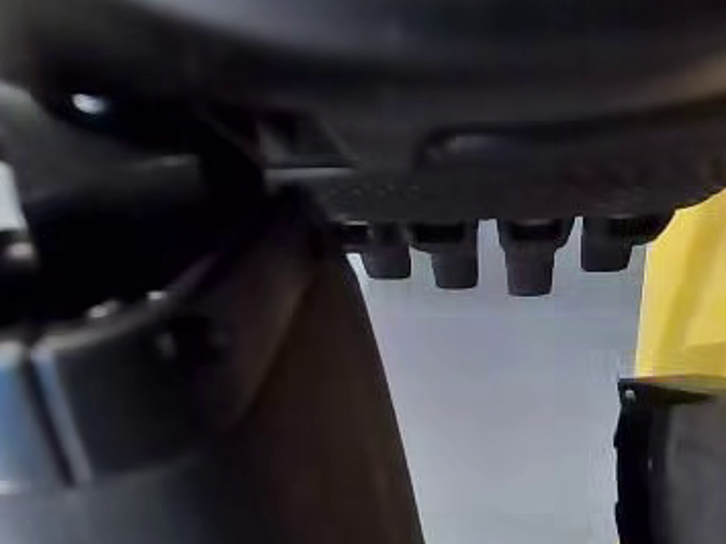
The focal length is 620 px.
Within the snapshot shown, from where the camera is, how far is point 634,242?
12.2cm

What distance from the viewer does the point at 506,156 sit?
73mm

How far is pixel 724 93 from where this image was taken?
0.06 m

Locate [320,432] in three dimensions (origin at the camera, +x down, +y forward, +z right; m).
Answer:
(0.016, 0.060, -0.004)

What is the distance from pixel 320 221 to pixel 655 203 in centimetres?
5.1

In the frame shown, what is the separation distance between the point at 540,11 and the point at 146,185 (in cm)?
3.7

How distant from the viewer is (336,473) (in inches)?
2.41

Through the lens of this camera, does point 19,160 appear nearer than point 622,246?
Yes

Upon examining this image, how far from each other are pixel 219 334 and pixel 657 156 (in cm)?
5.6

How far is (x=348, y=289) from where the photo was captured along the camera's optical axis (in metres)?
0.08

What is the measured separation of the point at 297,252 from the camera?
6.7 cm

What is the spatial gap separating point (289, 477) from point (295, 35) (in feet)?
0.12

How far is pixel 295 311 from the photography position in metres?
0.06

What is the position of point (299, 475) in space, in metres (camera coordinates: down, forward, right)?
(0.019, 0.057, -0.006)

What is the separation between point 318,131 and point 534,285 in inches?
4.25

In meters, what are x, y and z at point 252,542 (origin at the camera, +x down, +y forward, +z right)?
(0.023, 0.051, -0.009)

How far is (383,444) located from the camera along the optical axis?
2.83 inches

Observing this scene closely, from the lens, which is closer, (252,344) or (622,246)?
(252,344)

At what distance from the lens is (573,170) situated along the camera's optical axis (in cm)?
7.8

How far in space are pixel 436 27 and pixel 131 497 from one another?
0.144ft
